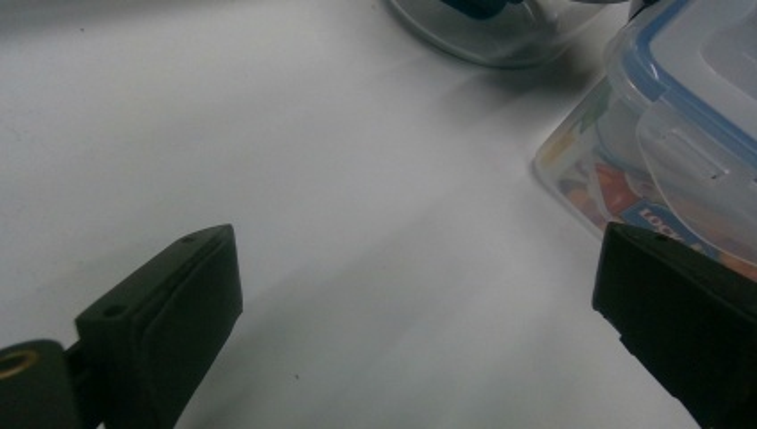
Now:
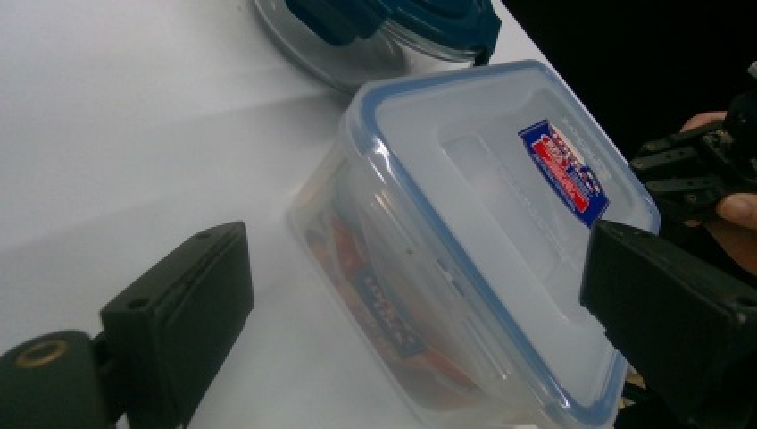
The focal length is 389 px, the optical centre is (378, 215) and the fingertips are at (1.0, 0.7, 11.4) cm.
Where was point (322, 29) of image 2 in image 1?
[466, 4]
